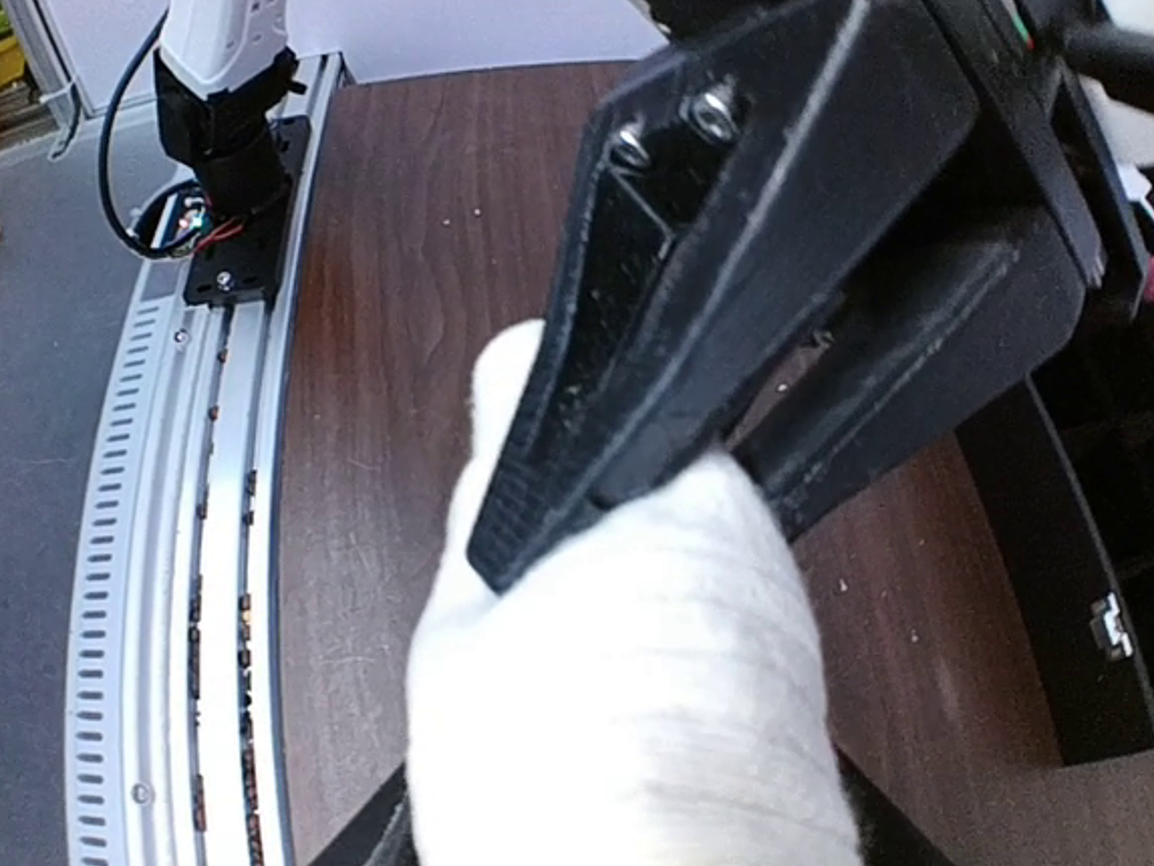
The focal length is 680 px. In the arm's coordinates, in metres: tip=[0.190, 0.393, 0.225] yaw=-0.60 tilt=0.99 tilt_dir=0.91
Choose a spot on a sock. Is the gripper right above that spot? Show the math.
Sock: pixel (627, 719)
Going straight down, the gripper lands at: (625, 779)
Offset right in the picture ≈ -0.004 m
Offset up in the picture ≈ 0.004 m
Picture right, in the arm's axes = (cos(yaw), sin(yaw)) = (cos(-0.60), sin(-0.60)) = (0.825, -0.565)
Picture up, in the arm's axes = (-sin(yaw), cos(yaw)) = (0.565, 0.825)
Move = offset right * picture right + offset up * picture up = -0.004 * (0.825, -0.565) + 0.004 * (0.565, 0.825) = (-0.001, 0.006) m
Goal = tip + move = (0.190, 0.393) + (-0.001, 0.006) = (0.189, 0.399) m
Distance to move = sqrt((-0.001)^2 + 0.006^2) = 0.006 m
Lined up (within 0.02 m)? 0.006 < 0.02, so yes
